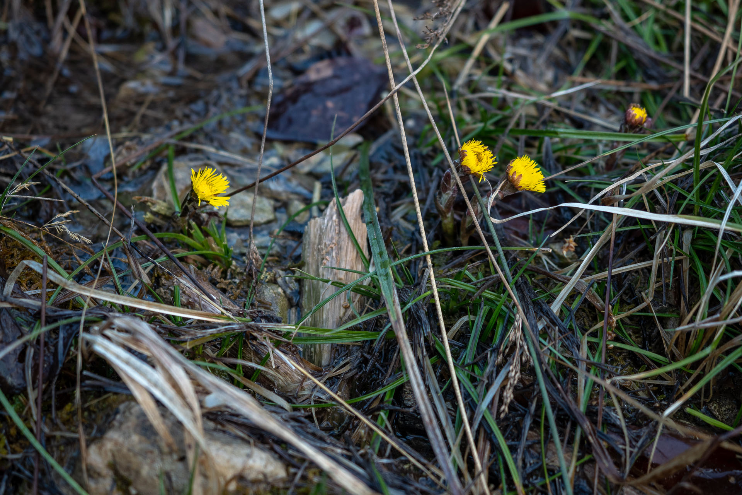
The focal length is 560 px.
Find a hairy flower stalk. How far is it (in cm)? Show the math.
Position in the image: (446, 205)
Endpoints: (446, 171), (449, 245)
Size in pixels = √((449 - 446)² + (245 - 171)²) = 74 px
Actual size ≈ 3.7 cm
Distance from the camera = focal length · actual size / size in pixels = 560 · 3.7 / 74 = 28.0 cm
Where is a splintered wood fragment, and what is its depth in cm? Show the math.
Position in the image: (320, 262)
Endpoints: (315, 363), (352, 192)
Size in pixels = √((352 - 315)² + (363 - 192)²) = 175 px
Actual size ≈ 8.8 cm
Distance from the camera = focal length · actual size / size in pixels = 560 · 8.8 / 175 = 28.2 cm
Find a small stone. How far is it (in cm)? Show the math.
Position in the image: (245, 210)
Endpoints: (227, 210), (274, 209)
Size in pixels = √((274 - 227)² + (210 - 209)²) = 47 px
Actual size ≈ 2.8 cm
Distance from the camera = focal length · actual size / size in pixels = 560 · 2.8 / 47 = 33.4 cm
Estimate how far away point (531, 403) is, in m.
0.22
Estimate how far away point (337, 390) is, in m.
0.24
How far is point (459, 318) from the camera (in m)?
0.26
